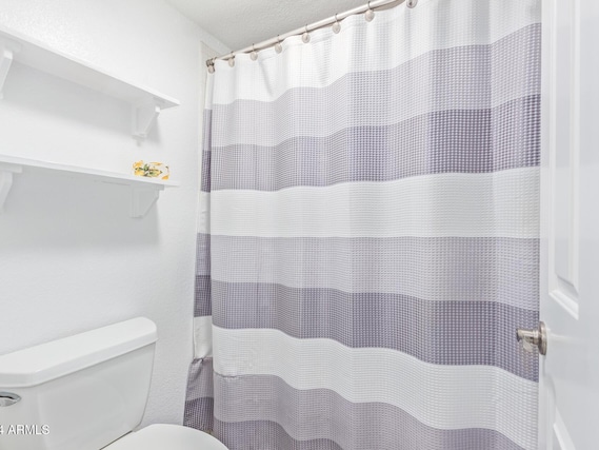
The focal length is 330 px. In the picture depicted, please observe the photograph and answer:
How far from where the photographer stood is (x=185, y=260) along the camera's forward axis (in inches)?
62.4

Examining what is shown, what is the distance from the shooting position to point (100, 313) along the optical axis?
120 centimetres

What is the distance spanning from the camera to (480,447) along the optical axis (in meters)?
0.98

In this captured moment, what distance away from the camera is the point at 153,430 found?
3.99 ft

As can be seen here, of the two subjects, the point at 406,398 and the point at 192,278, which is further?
the point at 192,278

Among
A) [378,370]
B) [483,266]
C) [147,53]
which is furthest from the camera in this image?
[147,53]

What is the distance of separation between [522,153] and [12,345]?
154cm

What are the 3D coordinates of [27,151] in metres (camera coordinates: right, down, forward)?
(-0.82, -0.22, 1.03)

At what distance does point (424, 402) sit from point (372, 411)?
234 mm

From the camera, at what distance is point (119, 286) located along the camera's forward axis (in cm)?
127

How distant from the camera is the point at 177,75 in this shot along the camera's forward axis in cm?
152

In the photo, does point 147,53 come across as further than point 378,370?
Yes

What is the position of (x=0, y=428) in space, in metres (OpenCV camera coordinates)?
(-0.78, 0.53, 0.90)

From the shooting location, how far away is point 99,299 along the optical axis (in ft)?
3.92

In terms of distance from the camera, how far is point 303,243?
1367mm

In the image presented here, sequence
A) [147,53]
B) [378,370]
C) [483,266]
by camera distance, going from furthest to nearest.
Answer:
[147,53], [378,370], [483,266]

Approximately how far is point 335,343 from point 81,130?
1193 millimetres

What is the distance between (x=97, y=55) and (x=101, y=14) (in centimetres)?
15

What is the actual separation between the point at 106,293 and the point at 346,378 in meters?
0.93

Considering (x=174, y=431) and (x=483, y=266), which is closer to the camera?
(x=483, y=266)

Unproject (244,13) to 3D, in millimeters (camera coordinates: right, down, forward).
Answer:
(-242, -946, 1480)

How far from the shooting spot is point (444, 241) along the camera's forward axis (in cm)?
102

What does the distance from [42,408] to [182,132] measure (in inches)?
44.8
